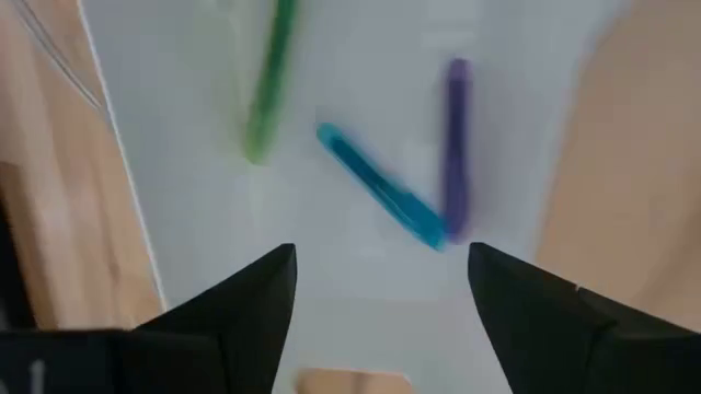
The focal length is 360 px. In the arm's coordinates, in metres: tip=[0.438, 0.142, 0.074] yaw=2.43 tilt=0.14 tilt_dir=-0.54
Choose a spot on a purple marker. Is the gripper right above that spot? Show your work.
Purple marker: pixel (458, 88)
Where the gripper would land: (395, 182)
Error right in the image: about 0.027 m
Error up in the image: about 0.047 m
Image right, in the arm's axes = (cos(yaw), sin(yaw)) = (cos(2.43), sin(2.43)) = (-0.757, 0.653)
Image up, in the arm's axes = (-sin(yaw), cos(yaw)) = (-0.653, -0.757)
Move = error right * image right + error up * image up = 0.027 * (-0.757, 0.653) + 0.047 * (-0.653, -0.757) = (-0.051, -0.018) m
New position = tip + move = (0.438, 0.142) + (-0.051, -0.018) = (0.387, 0.124) m
Distance to move = sqrt((-0.051)^2 + (-0.018)^2) = 0.054 m
Lined up (within 0.02 m)? 0.054 >= 0.02, so no
